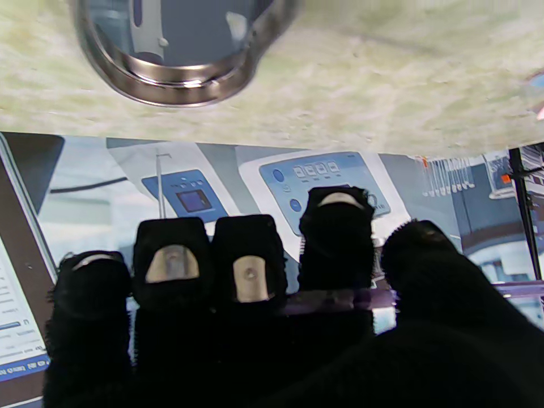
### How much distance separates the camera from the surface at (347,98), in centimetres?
39 centimetres

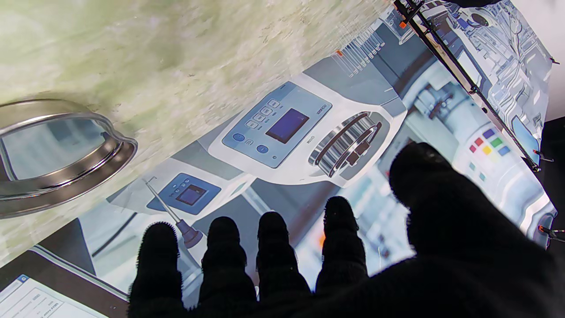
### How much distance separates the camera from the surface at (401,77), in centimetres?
102 centimetres

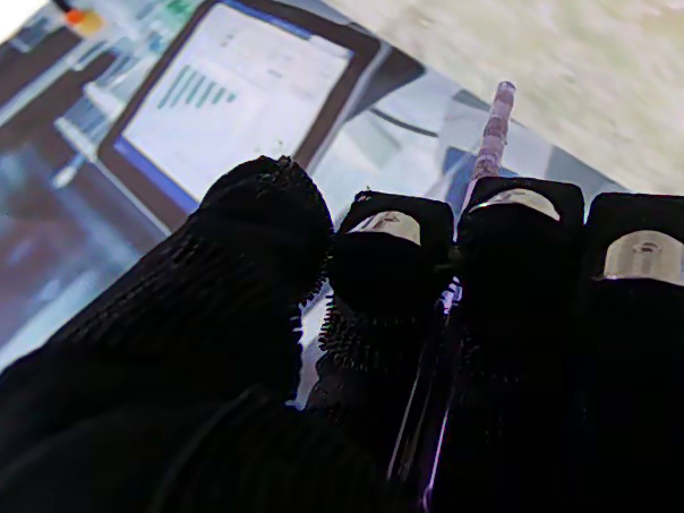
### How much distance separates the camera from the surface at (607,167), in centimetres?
47 centimetres

